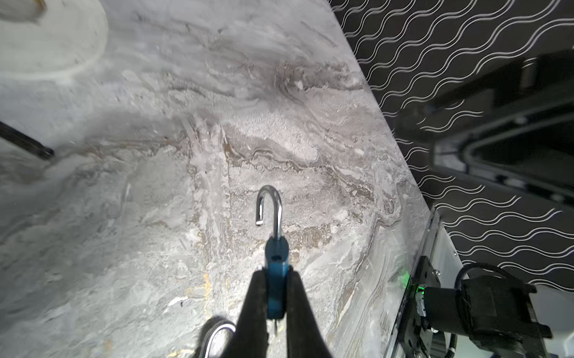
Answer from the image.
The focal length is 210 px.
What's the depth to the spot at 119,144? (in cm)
Looks like 17.2 centimetres.

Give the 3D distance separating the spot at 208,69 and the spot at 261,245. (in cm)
About 20.8 centimetres, straight-line.

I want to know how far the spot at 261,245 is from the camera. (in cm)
23.6 centimetres or so.

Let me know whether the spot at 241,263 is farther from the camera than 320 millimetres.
No

